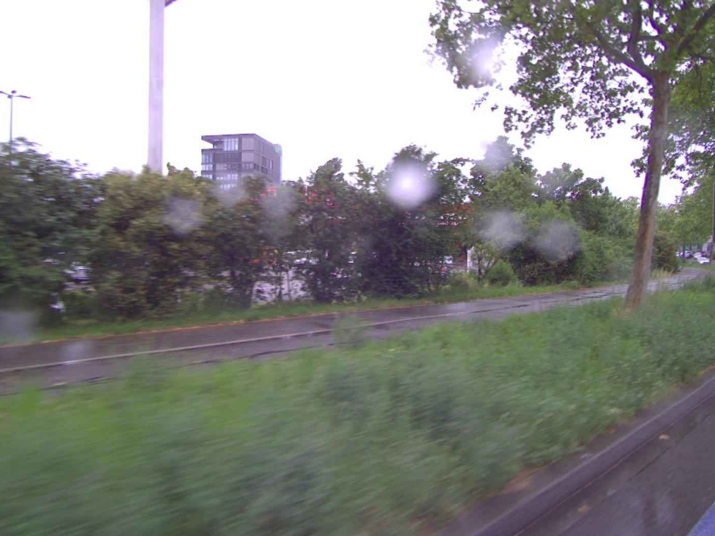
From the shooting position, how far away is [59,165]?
1007 cm

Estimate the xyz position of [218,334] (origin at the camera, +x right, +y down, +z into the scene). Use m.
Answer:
(-2.45, 1.12, 8.88)

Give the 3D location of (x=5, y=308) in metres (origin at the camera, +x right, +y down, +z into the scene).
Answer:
(-6.55, 0.74, 9.07)

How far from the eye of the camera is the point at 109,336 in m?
8.62

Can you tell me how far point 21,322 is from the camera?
875 cm

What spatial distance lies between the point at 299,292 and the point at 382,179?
5038mm

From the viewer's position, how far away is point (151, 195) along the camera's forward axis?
10.0m

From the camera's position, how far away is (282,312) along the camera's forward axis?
11.7m

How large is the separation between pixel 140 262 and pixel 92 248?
1.01 m

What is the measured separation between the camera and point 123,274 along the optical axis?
391 inches

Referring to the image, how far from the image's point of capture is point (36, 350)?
8.66 metres

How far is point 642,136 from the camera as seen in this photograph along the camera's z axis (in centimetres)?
2162

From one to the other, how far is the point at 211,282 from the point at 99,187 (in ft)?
11.2

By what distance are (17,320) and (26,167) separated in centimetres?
285

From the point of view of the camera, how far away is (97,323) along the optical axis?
9750 mm

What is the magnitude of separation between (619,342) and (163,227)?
811 cm

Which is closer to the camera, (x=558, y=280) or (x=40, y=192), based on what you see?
(x=40, y=192)

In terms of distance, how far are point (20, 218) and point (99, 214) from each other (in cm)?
140

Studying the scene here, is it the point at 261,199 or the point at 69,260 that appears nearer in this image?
the point at 69,260

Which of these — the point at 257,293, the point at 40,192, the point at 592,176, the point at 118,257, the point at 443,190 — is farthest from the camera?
the point at 592,176

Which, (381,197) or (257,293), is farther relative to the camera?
(381,197)

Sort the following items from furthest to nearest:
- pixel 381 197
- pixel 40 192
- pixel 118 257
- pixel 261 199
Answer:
pixel 381 197
pixel 261 199
pixel 118 257
pixel 40 192

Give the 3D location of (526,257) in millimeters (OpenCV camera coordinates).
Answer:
(8322, -534, 25717)
